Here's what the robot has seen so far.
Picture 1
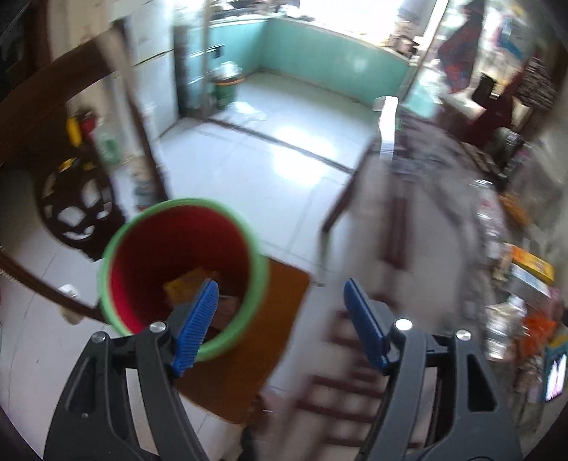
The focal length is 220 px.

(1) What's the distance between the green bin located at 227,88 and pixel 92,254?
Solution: 1641 millimetres.
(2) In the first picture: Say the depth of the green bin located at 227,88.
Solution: 1463 millimetres.
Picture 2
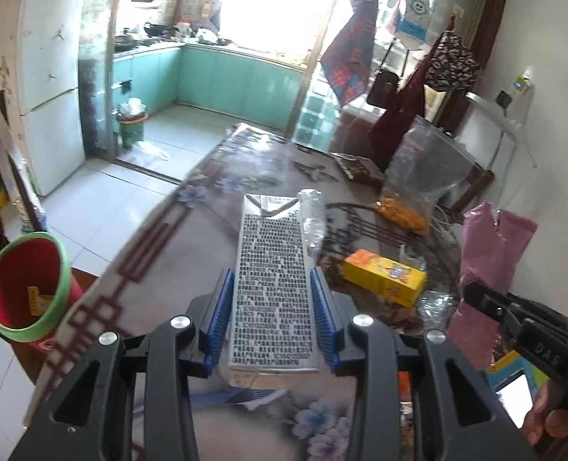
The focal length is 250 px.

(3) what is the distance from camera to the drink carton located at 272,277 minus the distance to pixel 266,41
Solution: -2198 millimetres.
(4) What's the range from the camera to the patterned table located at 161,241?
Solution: 362 millimetres.
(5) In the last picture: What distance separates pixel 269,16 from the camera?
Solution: 2104 millimetres.
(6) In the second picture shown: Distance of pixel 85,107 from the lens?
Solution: 1220 millimetres.
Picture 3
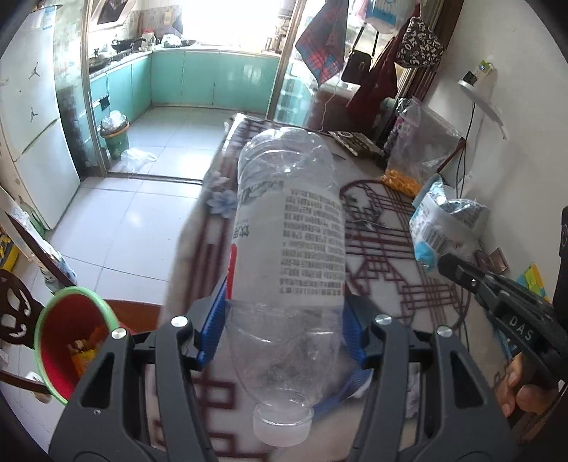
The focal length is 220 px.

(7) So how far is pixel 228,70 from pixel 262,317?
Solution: 2602 millimetres.
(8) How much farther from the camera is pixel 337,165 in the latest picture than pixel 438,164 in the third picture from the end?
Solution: 153 millimetres.
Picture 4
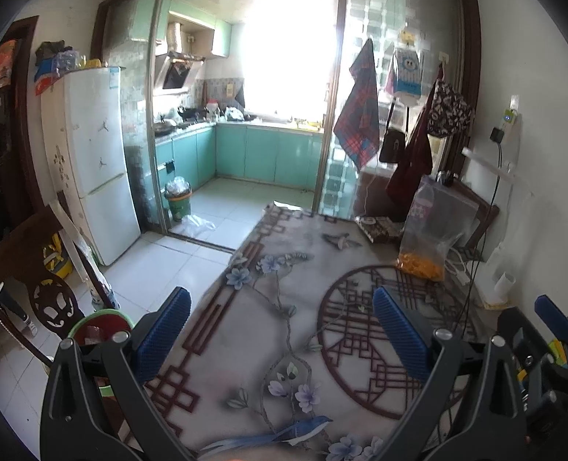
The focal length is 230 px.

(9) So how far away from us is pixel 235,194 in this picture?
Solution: 2547 millimetres.
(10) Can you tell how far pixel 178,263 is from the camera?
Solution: 1532 millimetres.
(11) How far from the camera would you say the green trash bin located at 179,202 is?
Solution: 1870 millimetres.
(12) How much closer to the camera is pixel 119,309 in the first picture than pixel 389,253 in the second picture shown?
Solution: 266 millimetres.
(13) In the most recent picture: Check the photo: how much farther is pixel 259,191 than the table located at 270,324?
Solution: 2277 millimetres.
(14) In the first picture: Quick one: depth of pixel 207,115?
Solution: 1491 millimetres.
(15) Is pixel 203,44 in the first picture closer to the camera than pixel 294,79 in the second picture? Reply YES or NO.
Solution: YES.
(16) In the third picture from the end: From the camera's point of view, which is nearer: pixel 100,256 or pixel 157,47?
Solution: Pixel 100,256.
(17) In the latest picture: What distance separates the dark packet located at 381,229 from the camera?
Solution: 690 millimetres.
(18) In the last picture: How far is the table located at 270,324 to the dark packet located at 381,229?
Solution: 481 millimetres.
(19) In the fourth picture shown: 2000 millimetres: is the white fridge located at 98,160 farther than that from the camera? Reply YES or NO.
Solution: NO.
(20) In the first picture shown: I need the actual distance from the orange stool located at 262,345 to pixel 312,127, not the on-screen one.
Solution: 1655 millimetres.
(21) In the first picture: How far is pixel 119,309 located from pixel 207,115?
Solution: 1643 millimetres.
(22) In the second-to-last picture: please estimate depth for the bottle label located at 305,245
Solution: 89 millimetres.
